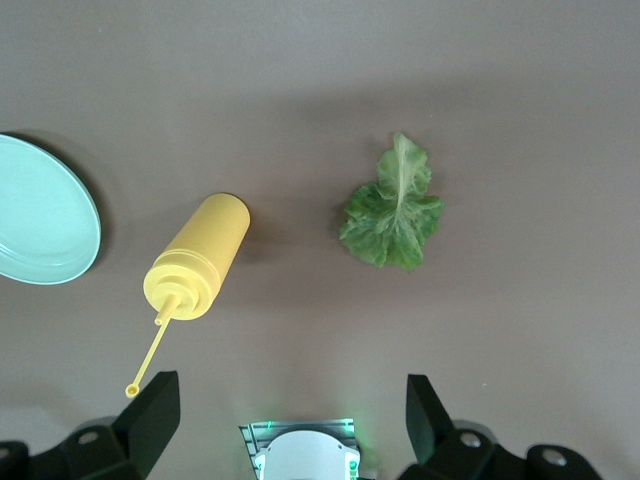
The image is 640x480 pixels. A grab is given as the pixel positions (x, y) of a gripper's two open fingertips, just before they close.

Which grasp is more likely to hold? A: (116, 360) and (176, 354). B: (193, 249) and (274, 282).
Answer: A

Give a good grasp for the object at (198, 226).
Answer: [[133, 273], [219, 307]]

